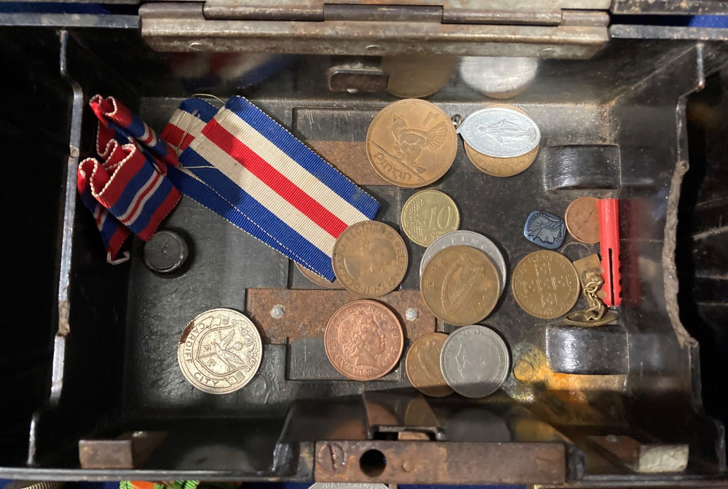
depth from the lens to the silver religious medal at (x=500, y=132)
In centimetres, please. 22.6 cm
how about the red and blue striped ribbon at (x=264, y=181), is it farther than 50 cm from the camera no
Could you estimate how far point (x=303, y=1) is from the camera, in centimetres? 18.2 cm
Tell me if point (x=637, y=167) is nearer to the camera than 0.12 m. no
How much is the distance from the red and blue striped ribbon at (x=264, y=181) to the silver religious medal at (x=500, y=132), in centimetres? 8.1 cm
